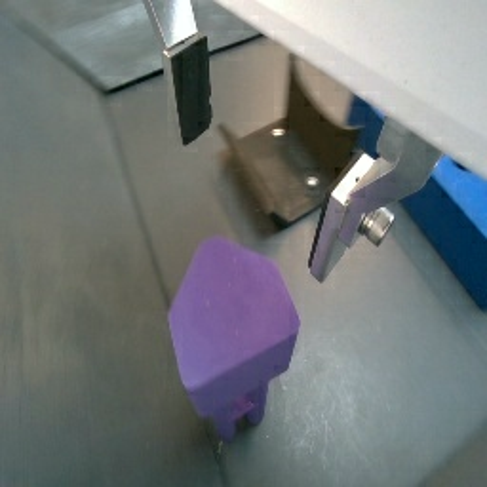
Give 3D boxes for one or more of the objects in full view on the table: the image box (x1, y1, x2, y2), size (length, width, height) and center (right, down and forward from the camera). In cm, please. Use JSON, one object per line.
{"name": "purple plastic object", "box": [169, 238, 299, 439], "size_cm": [5.1, 5.0, 15.0], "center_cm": [-0.6, 6.2, 19.2]}
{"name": "dark metal bracket", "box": [221, 57, 360, 226], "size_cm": [11.7, 10.9, 5.8], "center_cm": [4.3, -8.1, 34.7]}

